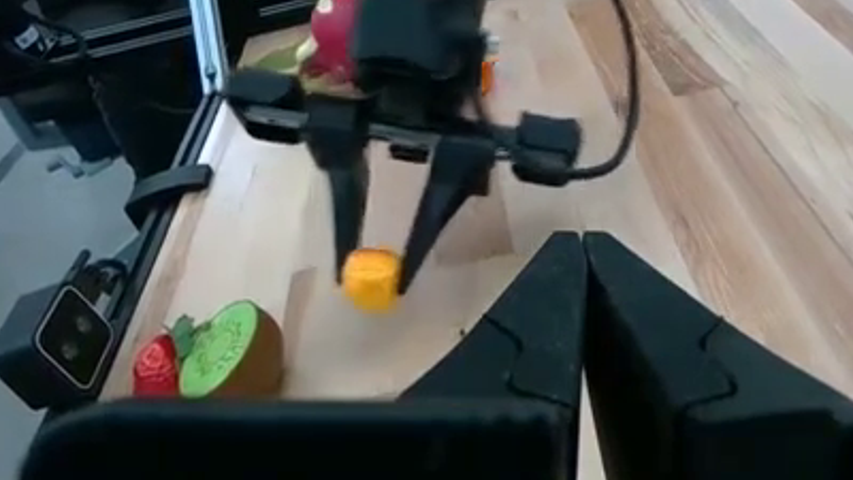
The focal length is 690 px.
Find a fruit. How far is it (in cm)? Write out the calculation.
Position in the image: (233, 361)
Opposite edges: (190, 349), (282, 349)
Apparent size = 282 - 190 = 92 px
Actual size: about 4.4 cm
Depth = focal length * actual size / apparent size = 690 * 4.4 / 92 = 33.0 cm
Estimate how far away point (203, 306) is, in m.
0.408
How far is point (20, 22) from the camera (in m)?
0.718
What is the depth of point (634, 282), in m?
0.083
